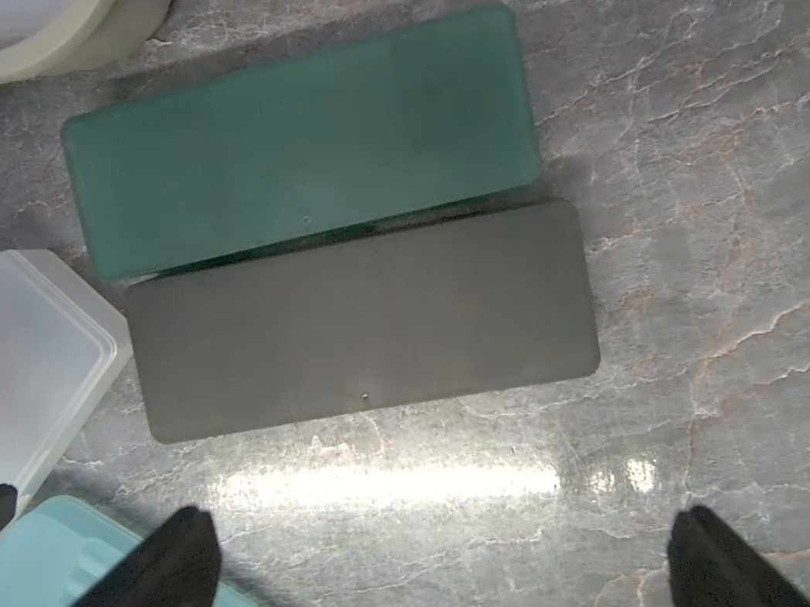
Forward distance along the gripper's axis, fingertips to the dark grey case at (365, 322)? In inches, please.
4.4 inches from the fingertips.
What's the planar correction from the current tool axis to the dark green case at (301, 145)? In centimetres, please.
It's 5.5 centimetres to the left and 2.9 centimetres up in the gripper's frame.
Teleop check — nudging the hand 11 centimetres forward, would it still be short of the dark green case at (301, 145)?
Yes.
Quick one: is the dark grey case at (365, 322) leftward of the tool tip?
Yes.
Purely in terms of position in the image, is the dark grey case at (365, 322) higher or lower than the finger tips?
In the image, the dark grey case at (365, 322) appears higher than the finger tips.
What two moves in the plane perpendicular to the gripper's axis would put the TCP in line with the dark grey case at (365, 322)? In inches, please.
The alignment correction needed for the dark grey case at (365, 322) in the tool frame is 1.2 inches to the left and 1.2 inches down.
